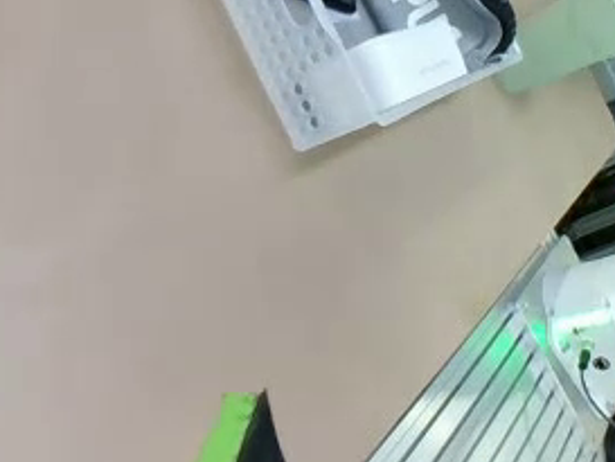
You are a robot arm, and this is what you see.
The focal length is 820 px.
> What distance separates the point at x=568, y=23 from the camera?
30.1 inches
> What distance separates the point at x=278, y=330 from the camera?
19.0 inches
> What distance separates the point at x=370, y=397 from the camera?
20.5 inches
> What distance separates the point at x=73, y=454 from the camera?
14.1 inches
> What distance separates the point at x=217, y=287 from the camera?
18.0 inches
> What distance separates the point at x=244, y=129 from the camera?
20.4 inches
